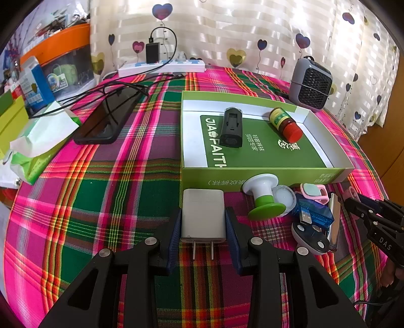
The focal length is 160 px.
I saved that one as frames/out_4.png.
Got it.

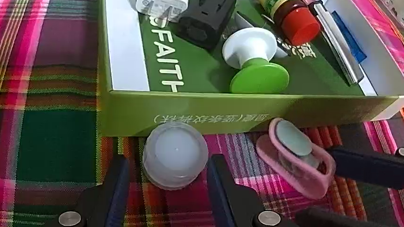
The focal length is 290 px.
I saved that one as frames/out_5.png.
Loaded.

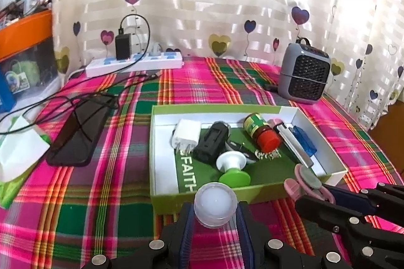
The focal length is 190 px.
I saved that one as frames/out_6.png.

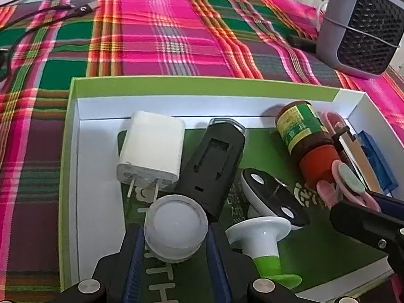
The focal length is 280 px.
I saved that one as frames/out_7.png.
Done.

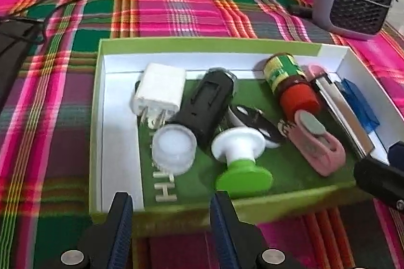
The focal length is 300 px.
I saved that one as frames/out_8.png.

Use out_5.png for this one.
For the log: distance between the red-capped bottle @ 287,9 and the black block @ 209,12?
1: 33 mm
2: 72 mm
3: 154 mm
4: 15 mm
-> 2
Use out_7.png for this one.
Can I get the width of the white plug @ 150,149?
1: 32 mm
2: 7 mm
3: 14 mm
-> 1
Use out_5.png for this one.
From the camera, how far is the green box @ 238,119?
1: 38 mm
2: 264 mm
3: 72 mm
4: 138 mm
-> 4
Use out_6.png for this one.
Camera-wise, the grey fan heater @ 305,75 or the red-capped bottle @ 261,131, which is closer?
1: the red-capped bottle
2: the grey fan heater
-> 1
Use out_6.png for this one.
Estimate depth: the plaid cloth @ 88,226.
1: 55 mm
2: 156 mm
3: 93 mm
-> 2
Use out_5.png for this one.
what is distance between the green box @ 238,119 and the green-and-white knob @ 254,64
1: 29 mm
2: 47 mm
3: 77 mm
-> 1
